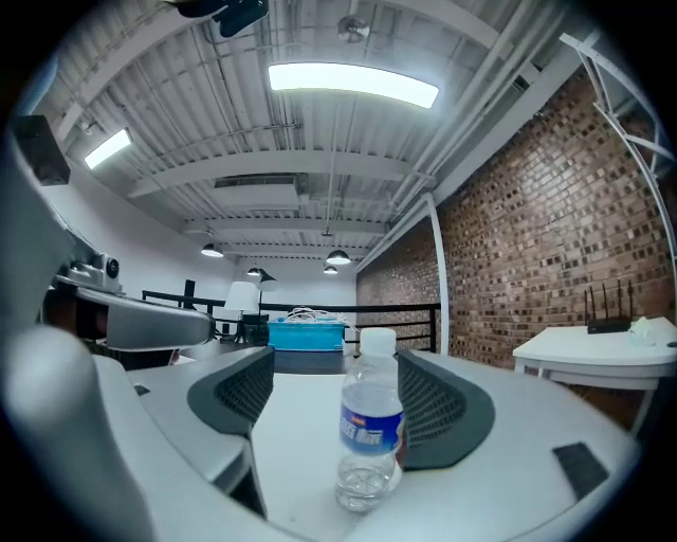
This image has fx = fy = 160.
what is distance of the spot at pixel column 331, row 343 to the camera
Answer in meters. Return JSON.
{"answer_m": 0.76}

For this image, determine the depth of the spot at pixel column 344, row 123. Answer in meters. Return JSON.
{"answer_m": 1.40}

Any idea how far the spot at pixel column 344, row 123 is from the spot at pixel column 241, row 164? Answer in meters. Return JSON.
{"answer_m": 1.37}

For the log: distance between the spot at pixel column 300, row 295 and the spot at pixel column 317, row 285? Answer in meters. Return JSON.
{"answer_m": 0.65}

